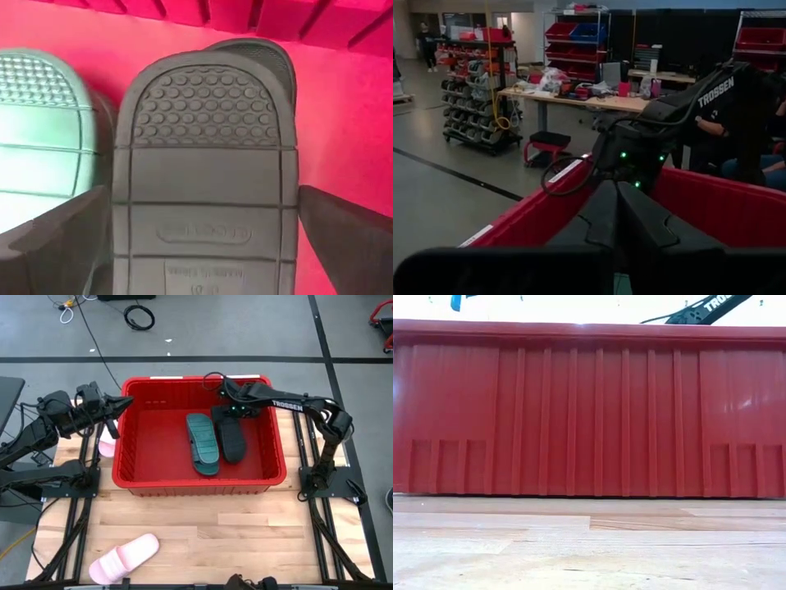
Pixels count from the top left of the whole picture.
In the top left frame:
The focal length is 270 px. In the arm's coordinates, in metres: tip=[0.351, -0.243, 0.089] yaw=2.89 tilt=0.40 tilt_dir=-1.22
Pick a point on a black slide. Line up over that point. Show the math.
Black slide: at (204, 147)
Going straight down, the gripper lands at: (208, 193)
Gap right in the picture ≈ -0.001 m
Gap up in the picture ≈ 0.019 m
Picture right, in the arm's axes = (cos(yaw), sin(yaw)) = (cos(2.89), sin(2.89)) = (-0.969, 0.249)
Picture up, in the arm's axes = (-sin(yaw), cos(yaw)) = (-0.249, -0.969)
Move = gap right × picture right + gap up × picture up = -0.001 × (-0.969, 0.249) + 0.019 × (-0.249, -0.969) = (-0.004, -0.019) m
Goal = tip + move = (0.351, -0.243) + (-0.004, -0.019) = (0.347, -0.262) m
Distance to move = √((-0.004)² + (-0.019)²) = 0.019 m
Lined up before moving (within 0.02 m)? 0.019 < 0.02, so yes
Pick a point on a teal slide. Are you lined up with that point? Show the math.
Teal slide: at (7, 139)
Going straight down, the gripper lands at: (208, 193)
Gap right in the picture ≈ -0.114 m
Gap up in the picture ≈ 0.022 m
Picture right, in the arm's axes = (cos(yaw), sin(yaw)) = (cos(2.89), sin(2.89)) = (-0.969, 0.249)
Picture up, in the arm's axes = (-sin(yaw), cos(yaw)) = (-0.249, -0.969)
Move = gap right × picture right + gap up × picture up = -0.114 × (-0.969, 0.249) + 0.022 × (-0.249, -0.969) = (0.105, -0.050) m
Goal = tip + move = (0.351, -0.243) + (0.105, -0.050) = (0.456, -0.293) m
Distance to move = √(0.105² + (-0.050)²) = 0.116 m
Lined up (within 0.02 m)? 0.116 ≥ 0.02, so no
